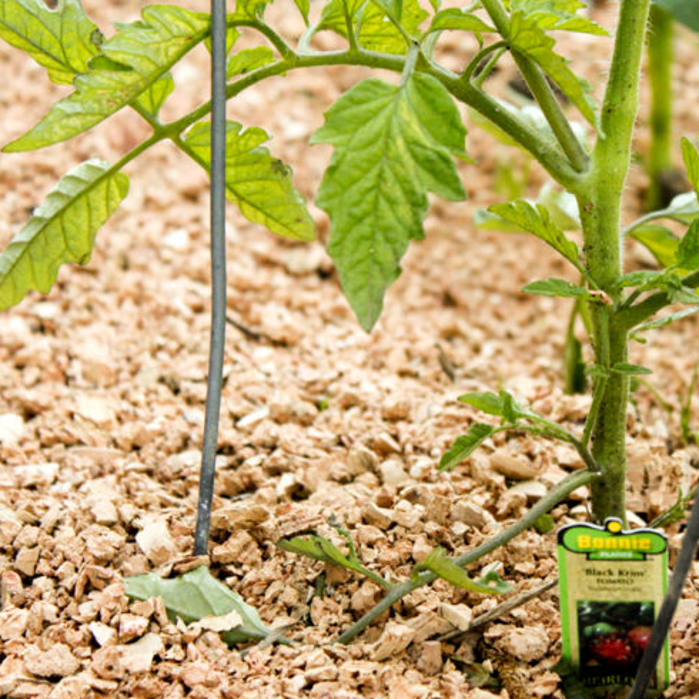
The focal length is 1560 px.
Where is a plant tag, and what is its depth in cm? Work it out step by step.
Position in the image: (611, 599)
Opposite edges: (609, 518), (611, 685)
Apparent span = sqrt((611 - 609)**2 + (685 - 518)**2) = 167 px
True span ~ 7.2 cm
Depth = focal length * true span / apparent span = 1560 * 7.2 / 167 = 67.3 cm
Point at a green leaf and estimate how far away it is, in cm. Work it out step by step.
Position in the image: (385, 179)
Opposite edges: (357, 315), (414, 73)
Apparent span = sqrt((414 - 357)**2 + (315 - 73)**2) = 249 px
True span ~ 9.7 cm
Depth = focal length * true span / apparent span = 1560 * 9.7 / 249 = 60.8 cm
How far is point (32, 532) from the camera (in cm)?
75.6
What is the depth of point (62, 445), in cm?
87.1
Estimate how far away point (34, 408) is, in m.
0.906
